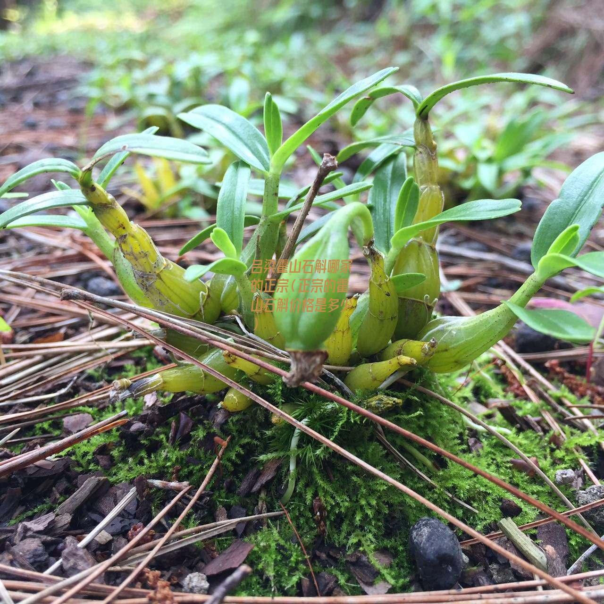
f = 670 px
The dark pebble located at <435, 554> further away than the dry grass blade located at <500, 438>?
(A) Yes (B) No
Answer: (B)
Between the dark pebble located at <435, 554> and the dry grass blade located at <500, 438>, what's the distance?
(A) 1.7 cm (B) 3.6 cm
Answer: (B)
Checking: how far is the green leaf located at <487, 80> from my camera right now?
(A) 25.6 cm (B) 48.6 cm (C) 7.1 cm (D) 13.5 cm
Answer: (D)
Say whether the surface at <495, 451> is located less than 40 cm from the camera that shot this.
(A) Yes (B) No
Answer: (A)
